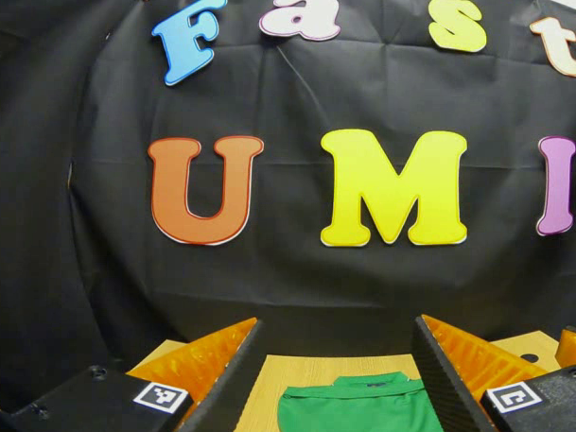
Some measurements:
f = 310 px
Operator: What is the true 3D distance from pixel column 489, row 115 to pixel column 277, row 8?
Robot: Around 66.6 cm
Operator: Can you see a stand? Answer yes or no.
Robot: No
Operator: Can you see the green shirt? Answer yes or no.
Robot: Yes
Operator: how about pixel column 443, row 48, is it farther than 100 cm from the camera
Answer yes or no.
Robot: No
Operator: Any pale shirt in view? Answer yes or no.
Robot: No
